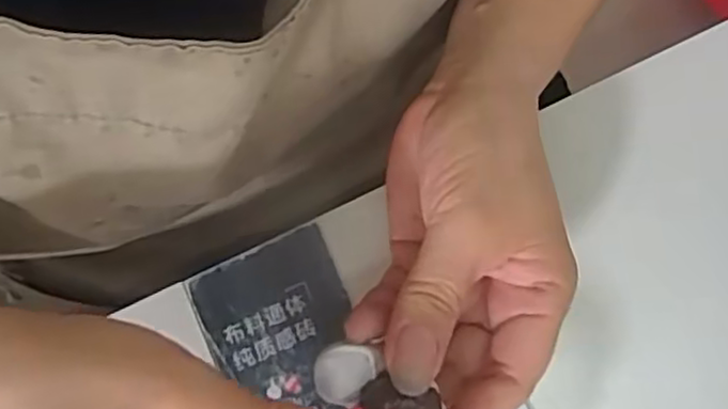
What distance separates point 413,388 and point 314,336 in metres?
0.10

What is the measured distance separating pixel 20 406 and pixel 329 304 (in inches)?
5.22

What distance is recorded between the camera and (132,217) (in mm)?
274

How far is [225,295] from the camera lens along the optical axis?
31.4 centimetres

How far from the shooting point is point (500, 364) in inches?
9.40

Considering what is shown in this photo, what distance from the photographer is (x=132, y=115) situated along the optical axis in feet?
0.73

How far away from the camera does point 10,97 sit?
215mm

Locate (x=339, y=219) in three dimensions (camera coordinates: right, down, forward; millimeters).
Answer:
(-9, 6, 315)

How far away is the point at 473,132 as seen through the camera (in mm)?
240

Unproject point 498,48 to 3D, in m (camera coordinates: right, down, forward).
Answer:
(0.049, -0.056, 0.256)

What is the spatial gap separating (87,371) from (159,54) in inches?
3.22

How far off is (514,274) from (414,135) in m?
0.06

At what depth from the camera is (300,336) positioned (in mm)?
307

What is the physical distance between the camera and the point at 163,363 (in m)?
0.20

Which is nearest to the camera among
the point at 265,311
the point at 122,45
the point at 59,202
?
the point at 122,45

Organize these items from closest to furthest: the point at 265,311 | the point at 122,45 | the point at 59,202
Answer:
1. the point at 122,45
2. the point at 59,202
3. the point at 265,311

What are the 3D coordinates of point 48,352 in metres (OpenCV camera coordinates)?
(-0.079, 0.037, 0.201)

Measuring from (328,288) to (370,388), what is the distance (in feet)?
0.28

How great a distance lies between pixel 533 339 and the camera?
0.24 meters

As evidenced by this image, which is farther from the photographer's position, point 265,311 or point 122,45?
point 265,311
